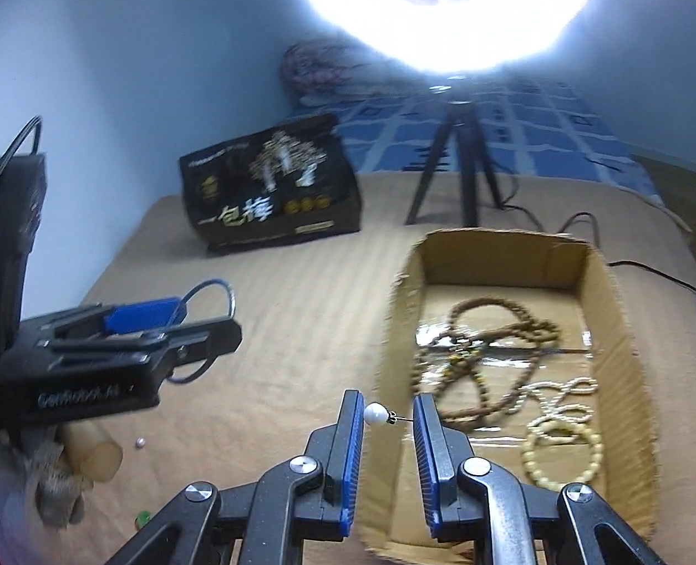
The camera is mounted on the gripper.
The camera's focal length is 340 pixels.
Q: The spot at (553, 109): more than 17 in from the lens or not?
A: Yes.
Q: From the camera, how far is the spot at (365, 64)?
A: About 36.6 in.
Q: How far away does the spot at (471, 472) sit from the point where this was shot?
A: About 2.6 in.
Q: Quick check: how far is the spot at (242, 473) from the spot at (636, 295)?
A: About 16.7 in.
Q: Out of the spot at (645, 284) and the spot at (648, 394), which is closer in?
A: The spot at (648, 394).
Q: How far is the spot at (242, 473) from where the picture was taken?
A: About 9.5 in.
